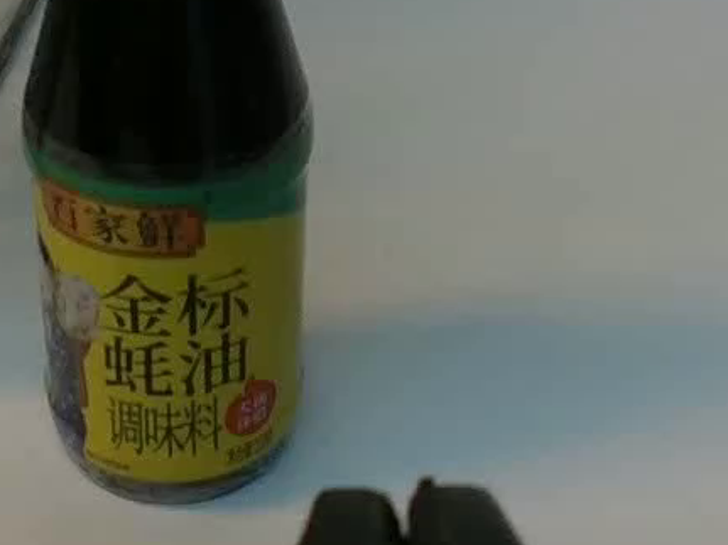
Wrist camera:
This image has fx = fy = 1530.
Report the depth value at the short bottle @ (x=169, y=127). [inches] around 11.6 inches
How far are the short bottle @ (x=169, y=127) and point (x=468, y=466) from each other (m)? around 0.132 meters
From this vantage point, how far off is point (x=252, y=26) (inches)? around 11.6 inches
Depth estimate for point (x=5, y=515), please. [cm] around 36.5 centimeters
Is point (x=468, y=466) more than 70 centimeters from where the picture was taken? no
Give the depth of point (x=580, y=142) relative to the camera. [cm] around 48.5 centimeters
